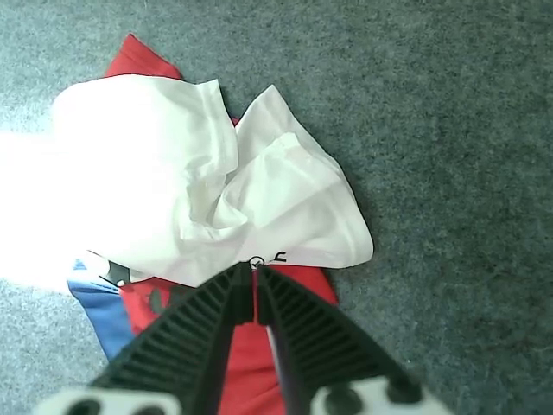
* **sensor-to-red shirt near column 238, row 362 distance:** 26.8cm
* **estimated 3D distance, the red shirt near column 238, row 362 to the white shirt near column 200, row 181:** 12.6cm
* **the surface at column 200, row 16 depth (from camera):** 35.1cm
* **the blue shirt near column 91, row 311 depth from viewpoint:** 30.3cm
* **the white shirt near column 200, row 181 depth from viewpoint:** 26.1cm
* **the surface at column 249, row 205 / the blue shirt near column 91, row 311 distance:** 15.3cm
